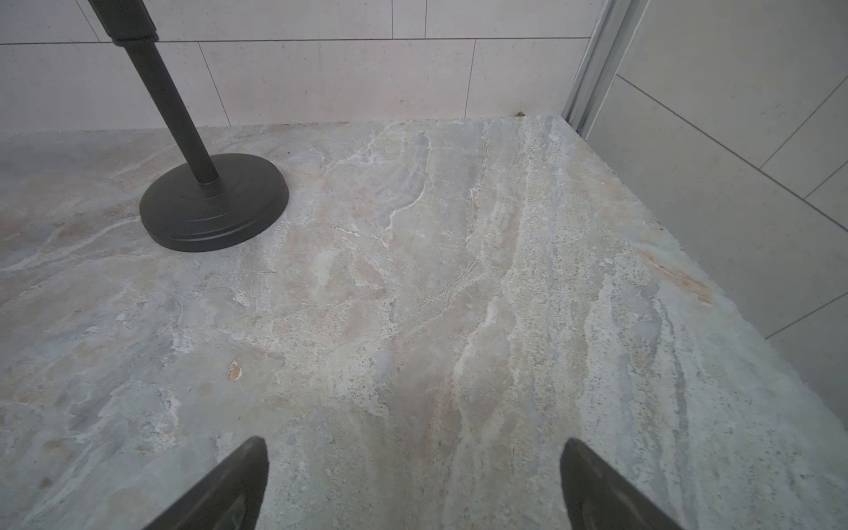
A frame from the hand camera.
1. Depth reading at the mic stand at (213, 202) in centimetres? A rough figure will do. Number only.
25
2. Test item: indicate whether the mic stand at (213, 202) is located left or right of the gripper.
left
3. What's the image-vertical offset of the mic stand at (213, 202) from the gripper's line in the wrist camera in centimetres? A rough figure will do. Number only. Use signs: + is up.
3
